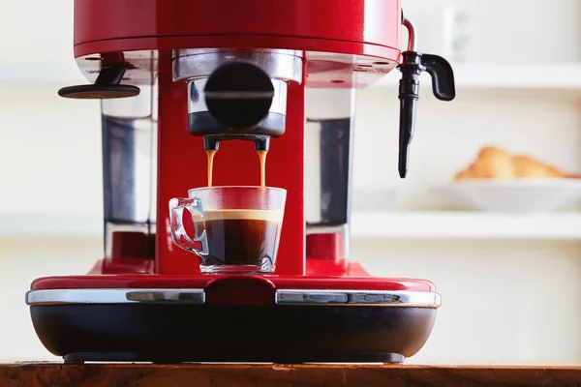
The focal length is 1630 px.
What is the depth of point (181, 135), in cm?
116.3
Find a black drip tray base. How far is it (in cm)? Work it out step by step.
Position in the image: (233, 332)
Endpoints: (36, 332), (428, 335)
Size in the image = sqrt((428 - 36)^2 + (335 - 332)^2) = 392 px
True size ≈ 25.7 cm
Distance = focal length * true size / size in the image = 1630 * 25.7 / 392 = 106.9 cm
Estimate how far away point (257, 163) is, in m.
1.17
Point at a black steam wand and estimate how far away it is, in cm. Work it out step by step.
Position in the image: (412, 88)
Endpoints: (402, 177), (412, 22)
Size in the image = sqrt((412 - 402)^2 + (177 - 22)^2) = 155 px
True size ≈ 11.1 cm
Distance = focal length * true size / size in the image = 1630 * 11.1 / 155 = 116.7 cm
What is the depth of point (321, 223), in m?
1.27
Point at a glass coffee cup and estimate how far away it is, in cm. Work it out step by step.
Position in the image: (230, 227)
Endpoints: (170, 223), (280, 229)
Size in the image = sqrt((280 - 170)^2 + (229 - 223)^2) = 110 px
True size ≈ 7.5 cm
Distance = focal length * true size / size in the image = 1630 * 7.5 / 110 = 111.1 cm
